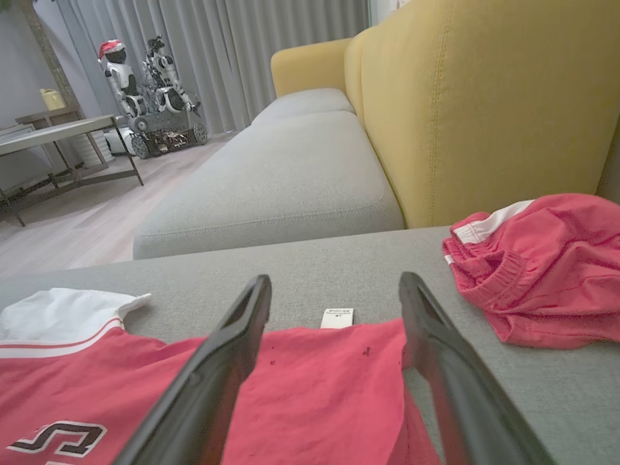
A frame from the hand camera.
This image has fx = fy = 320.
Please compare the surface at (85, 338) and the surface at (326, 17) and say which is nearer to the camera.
the surface at (85, 338)
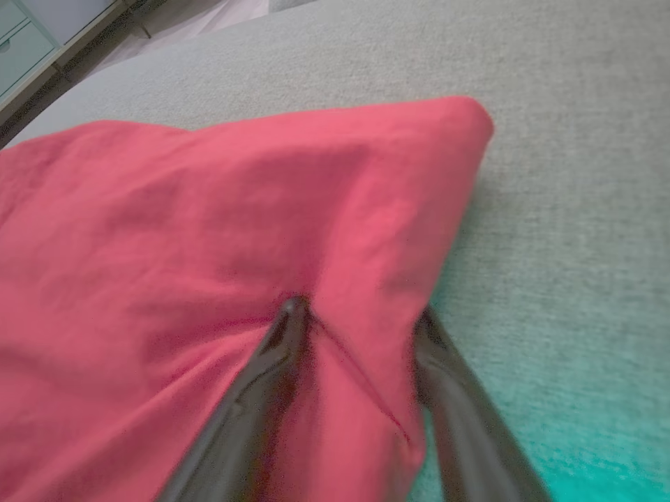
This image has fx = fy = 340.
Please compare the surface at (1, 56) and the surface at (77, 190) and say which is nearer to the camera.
the surface at (77, 190)
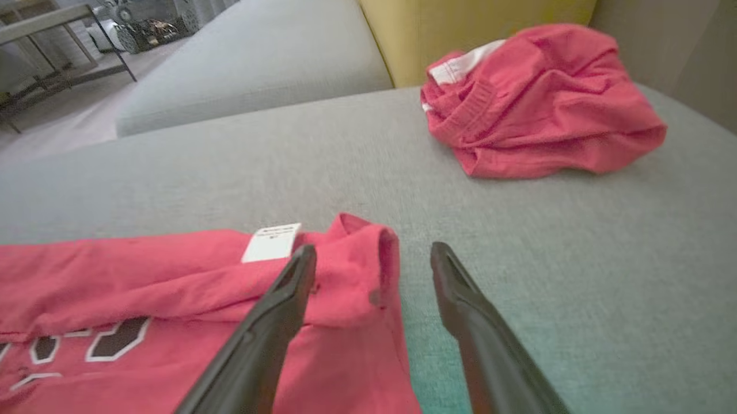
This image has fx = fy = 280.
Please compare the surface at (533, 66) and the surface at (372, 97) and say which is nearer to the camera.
the surface at (533, 66)
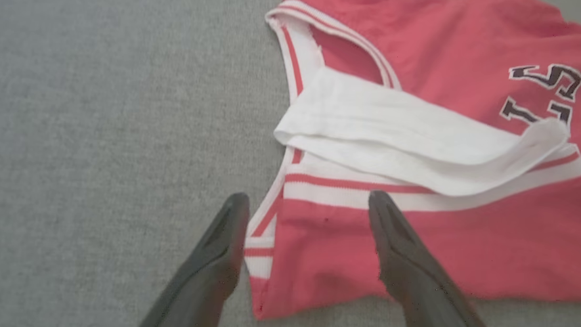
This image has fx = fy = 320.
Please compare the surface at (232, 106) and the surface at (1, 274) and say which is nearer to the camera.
the surface at (1, 274)
